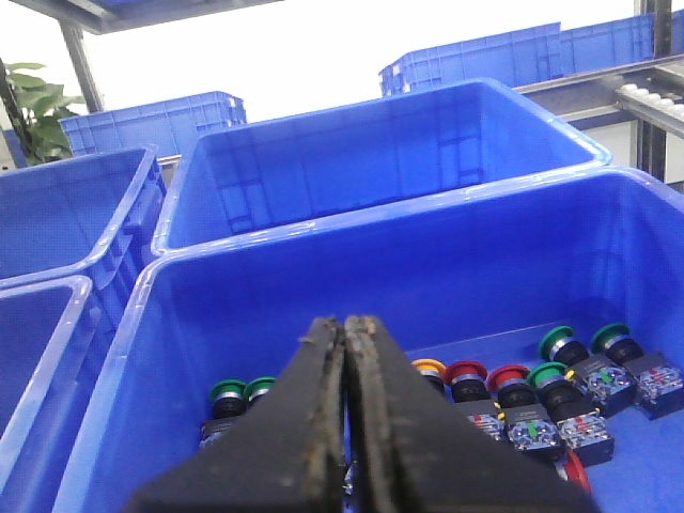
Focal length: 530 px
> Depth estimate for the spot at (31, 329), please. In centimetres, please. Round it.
The depth is 45cm.
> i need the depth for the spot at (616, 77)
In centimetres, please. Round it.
It's 103cm away.
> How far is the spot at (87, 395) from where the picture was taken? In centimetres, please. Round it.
37cm.
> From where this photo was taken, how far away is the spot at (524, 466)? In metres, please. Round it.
Approximately 0.06m.
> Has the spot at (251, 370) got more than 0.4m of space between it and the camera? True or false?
true
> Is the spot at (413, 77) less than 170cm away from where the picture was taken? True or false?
true
